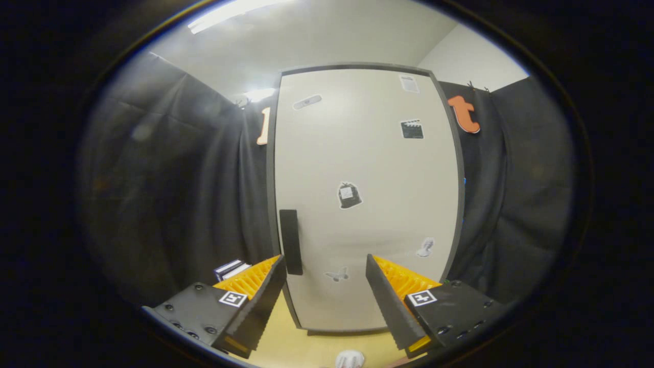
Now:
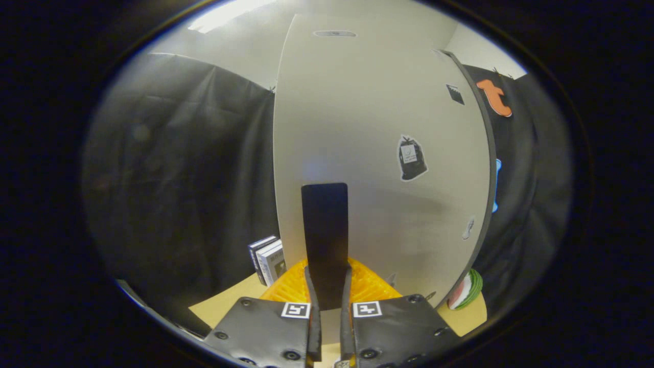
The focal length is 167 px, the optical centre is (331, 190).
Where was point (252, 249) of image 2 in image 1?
[219, 274]
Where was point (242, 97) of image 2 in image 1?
[207, 110]
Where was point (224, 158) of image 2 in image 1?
[185, 177]
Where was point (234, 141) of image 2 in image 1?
[195, 158]
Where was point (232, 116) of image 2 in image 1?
[195, 131]
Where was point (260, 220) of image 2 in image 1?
[221, 240]
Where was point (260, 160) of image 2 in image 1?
[220, 179]
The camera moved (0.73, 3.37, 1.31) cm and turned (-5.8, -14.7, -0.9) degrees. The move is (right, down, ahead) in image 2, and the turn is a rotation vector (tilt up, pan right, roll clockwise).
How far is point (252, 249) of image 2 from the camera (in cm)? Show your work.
Match in image 1: (219, 274)
Lens distortion: too large to triangulate
Depth ≈ 55.7 cm
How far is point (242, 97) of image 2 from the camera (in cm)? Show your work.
Match in image 1: (207, 110)
Lens distortion: too large to triangulate
Depth ≈ 71.5 cm
